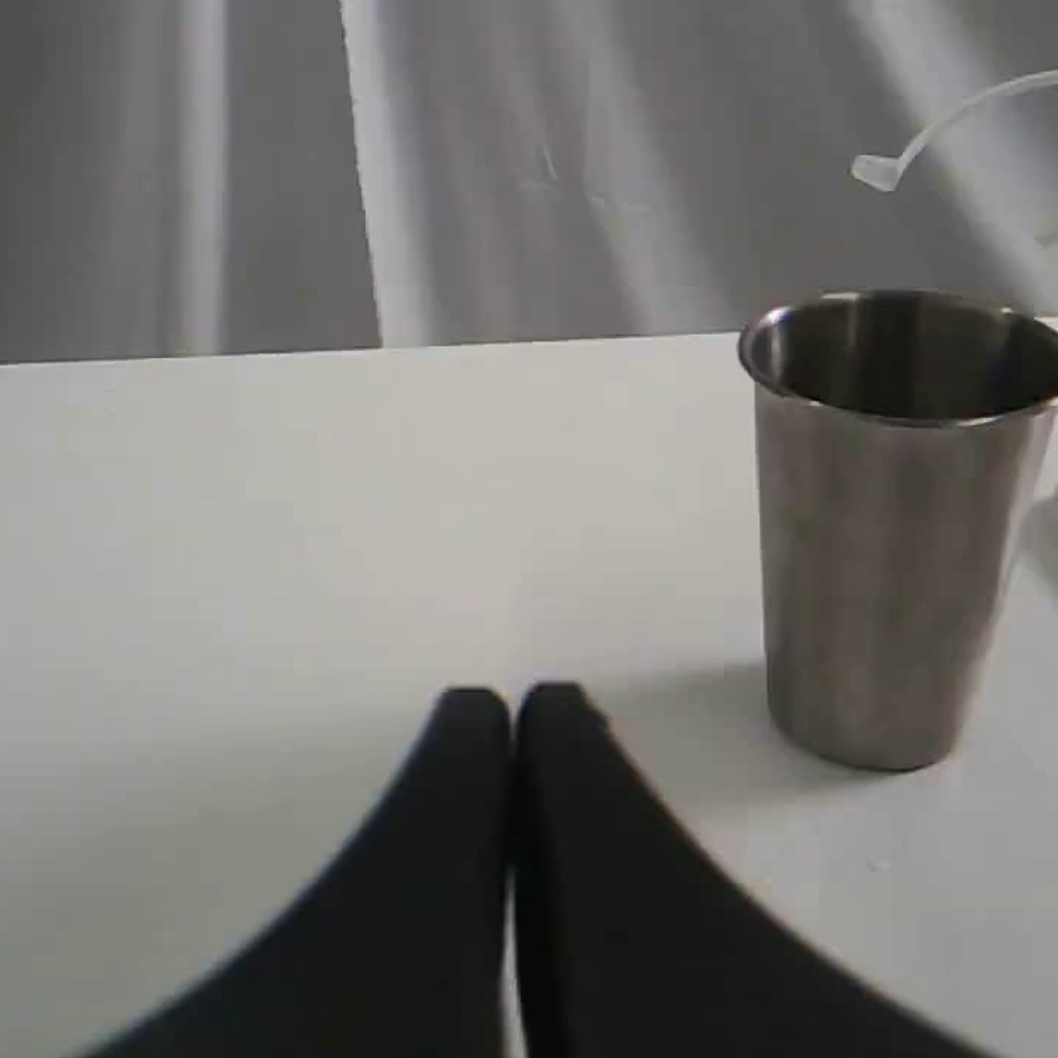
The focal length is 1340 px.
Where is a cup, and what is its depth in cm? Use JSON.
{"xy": [903, 524], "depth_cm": 32.9}
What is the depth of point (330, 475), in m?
0.53
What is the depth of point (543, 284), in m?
0.81
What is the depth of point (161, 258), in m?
0.78
